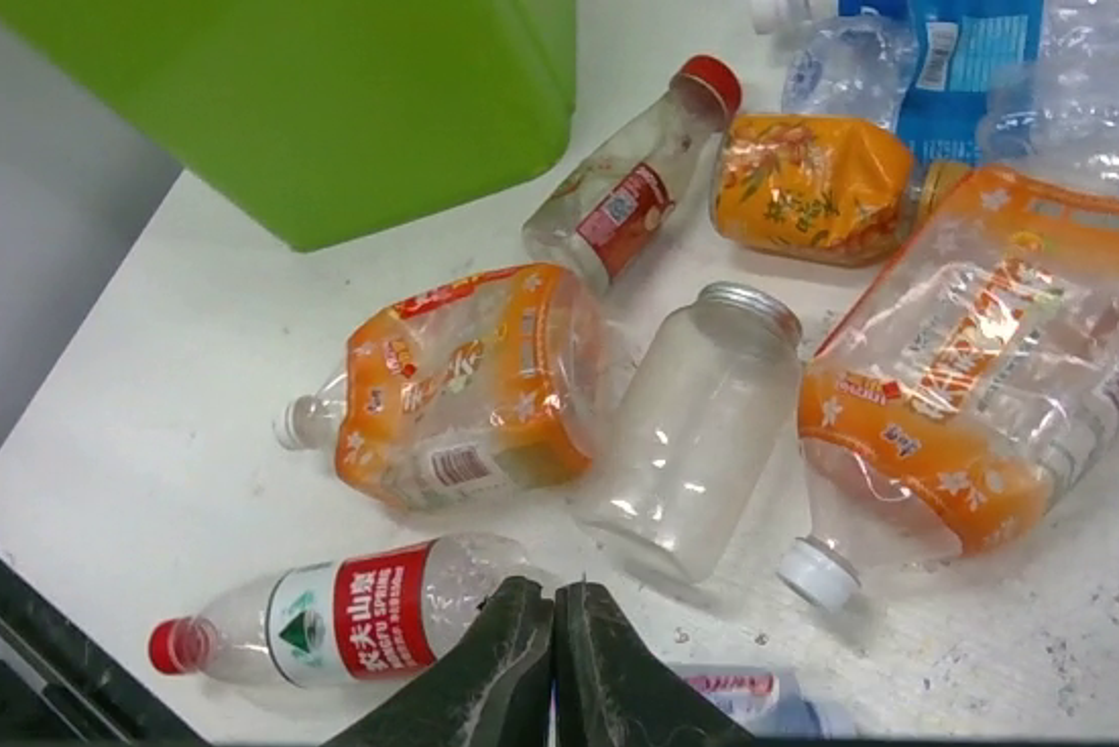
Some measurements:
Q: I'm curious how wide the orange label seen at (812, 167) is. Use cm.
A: In reality, the orange label seen at (812, 167) is 8.8cm wide.
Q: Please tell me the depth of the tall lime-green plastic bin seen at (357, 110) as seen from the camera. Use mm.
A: The depth of the tall lime-green plastic bin seen at (357, 110) is 507mm.
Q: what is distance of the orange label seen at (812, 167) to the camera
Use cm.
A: From the lens, the orange label seen at (812, 167) is about 41.7cm away.
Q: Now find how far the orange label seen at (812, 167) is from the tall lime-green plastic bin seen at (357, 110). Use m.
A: The tall lime-green plastic bin seen at (357, 110) and the orange label seen at (812, 167) sit about 0.263m from each other.
